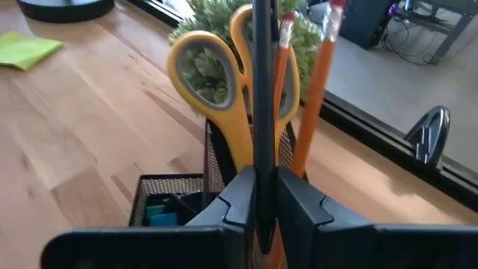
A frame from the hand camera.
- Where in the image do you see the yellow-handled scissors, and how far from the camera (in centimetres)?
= (217, 83), 20.7 cm
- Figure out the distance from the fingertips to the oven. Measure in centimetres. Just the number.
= not found
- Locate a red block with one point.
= no red block in this image
